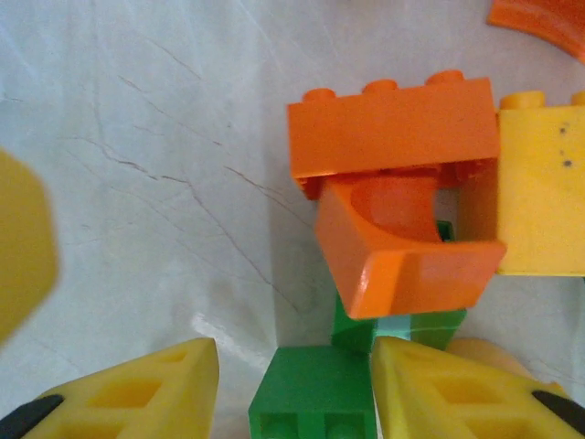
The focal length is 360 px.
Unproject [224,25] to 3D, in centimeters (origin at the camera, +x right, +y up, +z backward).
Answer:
(-2.2, 6.7, -12.2)

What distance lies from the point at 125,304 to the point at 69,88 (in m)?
0.084

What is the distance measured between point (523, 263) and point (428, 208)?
0.082ft

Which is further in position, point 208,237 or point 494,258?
point 208,237

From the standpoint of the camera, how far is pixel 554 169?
80 mm

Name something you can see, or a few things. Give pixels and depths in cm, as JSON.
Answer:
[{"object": "orange block", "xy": [393, 128], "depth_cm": 8.5}, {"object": "orange arch", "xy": [402, 261], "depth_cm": 7.2}, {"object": "yellow brick", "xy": [539, 192], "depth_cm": 8.0}, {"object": "green brick", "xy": [309, 402], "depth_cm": 9.0}]

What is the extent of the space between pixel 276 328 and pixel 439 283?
0.067m

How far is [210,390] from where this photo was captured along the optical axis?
0.090m

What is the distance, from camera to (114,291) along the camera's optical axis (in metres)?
0.136

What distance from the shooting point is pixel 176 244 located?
0.427 ft

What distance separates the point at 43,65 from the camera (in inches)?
5.28

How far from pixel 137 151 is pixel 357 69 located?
82 millimetres

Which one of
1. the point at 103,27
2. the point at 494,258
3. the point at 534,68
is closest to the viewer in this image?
the point at 494,258

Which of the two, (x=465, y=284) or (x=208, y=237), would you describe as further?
(x=208, y=237)

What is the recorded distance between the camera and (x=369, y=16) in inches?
4.48

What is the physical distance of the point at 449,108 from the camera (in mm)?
83

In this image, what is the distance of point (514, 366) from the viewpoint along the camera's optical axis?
9.9 centimetres

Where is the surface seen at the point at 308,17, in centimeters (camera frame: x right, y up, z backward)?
(0.7, 6.6, -11.7)
